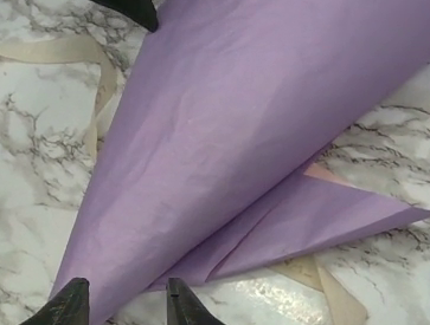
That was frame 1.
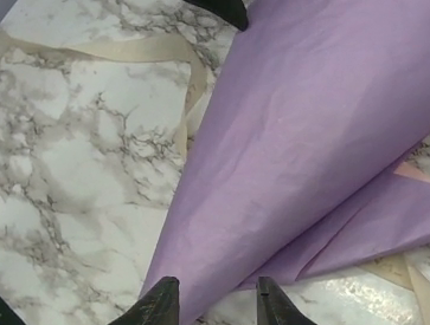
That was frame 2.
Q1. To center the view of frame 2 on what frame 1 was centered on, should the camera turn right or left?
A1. right

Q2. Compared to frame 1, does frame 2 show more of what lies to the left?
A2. yes

